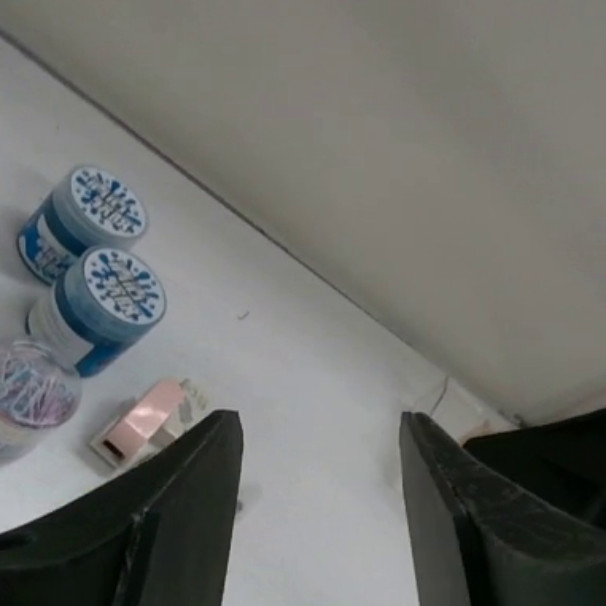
Forward gap along the approach axis between gripper tips and the blue cylinder at x=89, y=210? I need it in cm. Return JSON. -> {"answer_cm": 25.3}
Do we move right or left to line up with the blue cylinder at x=89, y=210? Return JSON. -> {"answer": "left"}
